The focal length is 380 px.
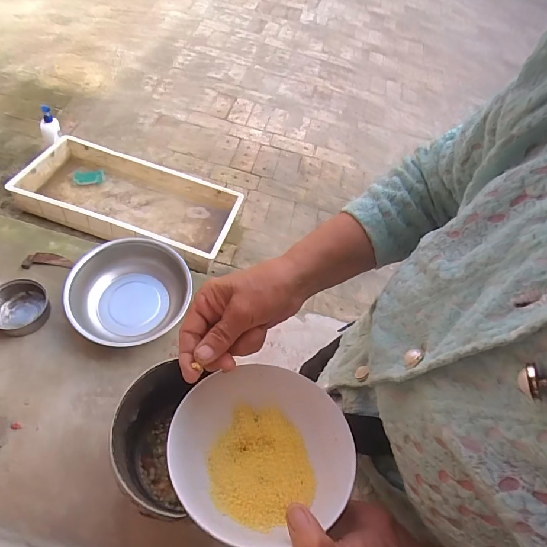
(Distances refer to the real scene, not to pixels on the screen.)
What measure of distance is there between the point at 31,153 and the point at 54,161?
0.36 metres

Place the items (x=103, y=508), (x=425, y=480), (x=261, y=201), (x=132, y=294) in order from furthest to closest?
(x=261, y=201)
(x=132, y=294)
(x=103, y=508)
(x=425, y=480)

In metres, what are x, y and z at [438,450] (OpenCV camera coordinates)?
(0.099, 0.106, 0.242)

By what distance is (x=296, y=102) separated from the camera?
2.32 m

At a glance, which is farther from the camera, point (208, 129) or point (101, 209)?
point (208, 129)

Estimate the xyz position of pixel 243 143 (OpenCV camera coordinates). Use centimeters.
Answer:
(-16.6, -71.2, 203.9)

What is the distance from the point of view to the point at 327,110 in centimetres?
232.6

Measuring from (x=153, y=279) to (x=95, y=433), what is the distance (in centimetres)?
51.0

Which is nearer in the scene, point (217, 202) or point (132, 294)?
point (132, 294)

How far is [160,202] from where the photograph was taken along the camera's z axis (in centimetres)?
164.8

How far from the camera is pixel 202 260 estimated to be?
1.44m

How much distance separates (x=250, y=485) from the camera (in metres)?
0.34

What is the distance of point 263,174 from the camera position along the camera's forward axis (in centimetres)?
190.7

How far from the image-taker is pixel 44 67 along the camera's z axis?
2.19m

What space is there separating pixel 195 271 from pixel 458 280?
4.226 feet

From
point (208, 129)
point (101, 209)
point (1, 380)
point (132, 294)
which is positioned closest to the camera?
point (1, 380)

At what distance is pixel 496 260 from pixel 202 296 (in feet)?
0.71

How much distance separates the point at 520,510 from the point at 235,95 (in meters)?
2.53

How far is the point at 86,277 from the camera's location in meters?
1.22

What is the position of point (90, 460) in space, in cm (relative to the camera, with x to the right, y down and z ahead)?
(-48.5, 48.9, 101.0)

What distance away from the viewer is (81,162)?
165.9cm

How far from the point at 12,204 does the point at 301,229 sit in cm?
121.6

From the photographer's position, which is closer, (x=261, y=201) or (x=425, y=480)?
(x=425, y=480)
